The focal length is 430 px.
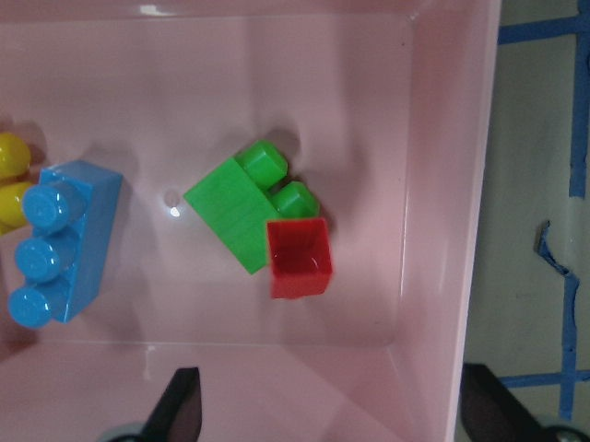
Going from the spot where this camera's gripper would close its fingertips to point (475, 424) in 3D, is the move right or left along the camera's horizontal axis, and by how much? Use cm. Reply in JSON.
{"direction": "right", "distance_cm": 4.4}

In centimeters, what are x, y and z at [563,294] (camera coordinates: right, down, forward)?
(18.3, 5.0, 29.3)

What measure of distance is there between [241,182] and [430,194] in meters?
0.105

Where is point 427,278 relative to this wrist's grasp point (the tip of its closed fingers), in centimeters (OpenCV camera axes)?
(6.0, -2.6, 7.6)

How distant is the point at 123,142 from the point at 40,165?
0.060m

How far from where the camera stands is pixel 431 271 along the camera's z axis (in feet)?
0.752

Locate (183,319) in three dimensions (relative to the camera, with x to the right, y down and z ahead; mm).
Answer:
(-81, 71, 308)

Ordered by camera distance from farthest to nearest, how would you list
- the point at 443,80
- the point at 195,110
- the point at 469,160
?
the point at 195,110
the point at 443,80
the point at 469,160

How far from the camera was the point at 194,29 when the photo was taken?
0.836ft

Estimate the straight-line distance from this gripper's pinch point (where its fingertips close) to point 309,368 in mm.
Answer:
136

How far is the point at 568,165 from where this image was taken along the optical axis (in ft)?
0.886

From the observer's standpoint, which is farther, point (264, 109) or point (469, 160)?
point (264, 109)

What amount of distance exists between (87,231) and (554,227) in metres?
0.294

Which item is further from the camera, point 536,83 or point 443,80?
point 536,83

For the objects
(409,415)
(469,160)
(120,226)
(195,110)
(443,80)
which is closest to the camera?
(469,160)

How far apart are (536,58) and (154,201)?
0.253 meters

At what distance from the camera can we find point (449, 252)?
0.203 meters

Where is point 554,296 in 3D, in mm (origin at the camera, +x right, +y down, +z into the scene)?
(177, 52, 294)

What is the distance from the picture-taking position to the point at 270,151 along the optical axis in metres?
0.250

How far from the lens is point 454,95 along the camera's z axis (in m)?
0.195

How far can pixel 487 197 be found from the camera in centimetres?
27.7

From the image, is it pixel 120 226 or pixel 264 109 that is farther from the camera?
pixel 120 226

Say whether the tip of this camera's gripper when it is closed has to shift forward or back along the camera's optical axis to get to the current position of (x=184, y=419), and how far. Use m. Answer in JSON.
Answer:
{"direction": "back", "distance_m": 0.034}

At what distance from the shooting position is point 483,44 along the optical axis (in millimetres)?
166

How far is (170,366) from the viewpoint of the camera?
11.54 inches

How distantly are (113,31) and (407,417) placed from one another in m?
0.286

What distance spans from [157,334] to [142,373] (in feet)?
0.106
